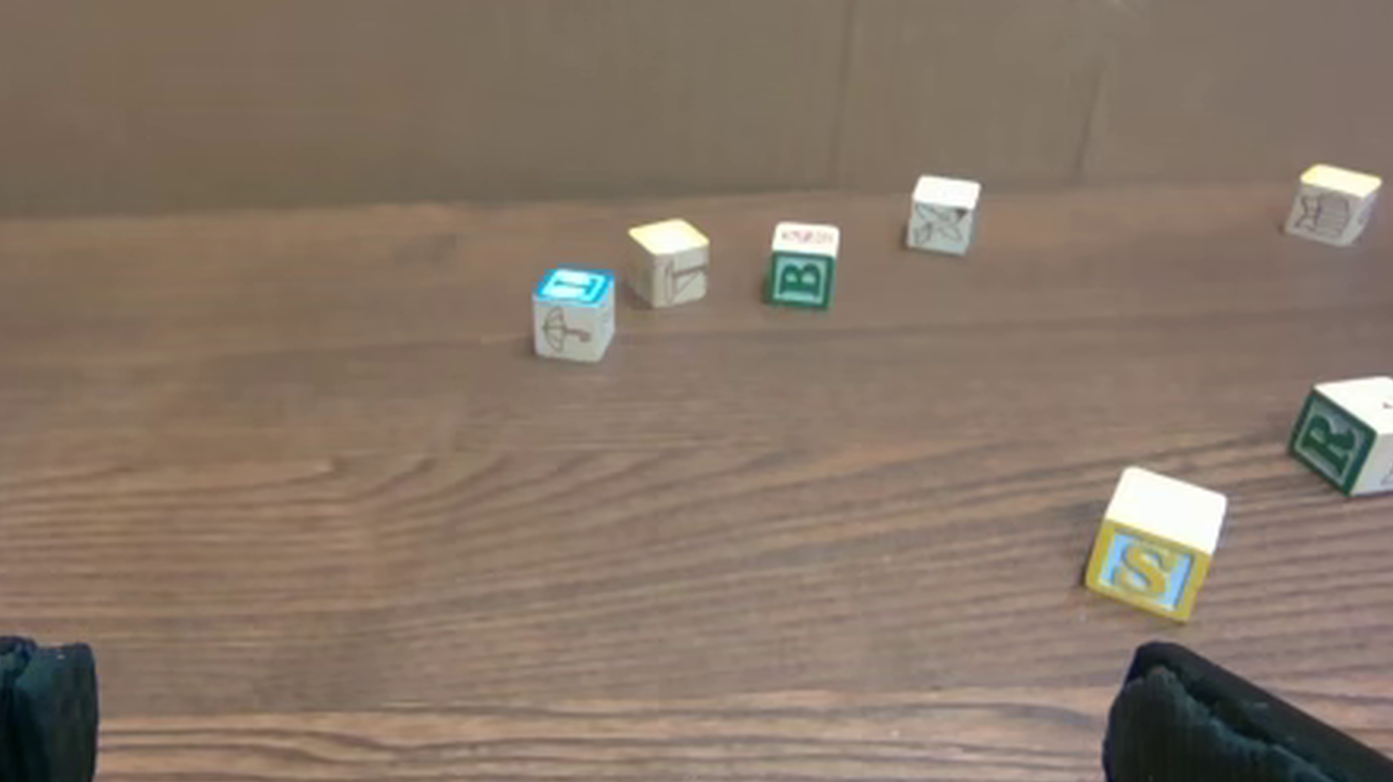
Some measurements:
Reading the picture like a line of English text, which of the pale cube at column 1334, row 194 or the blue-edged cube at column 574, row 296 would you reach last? the pale cube
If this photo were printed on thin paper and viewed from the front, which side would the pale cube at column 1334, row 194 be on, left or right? right
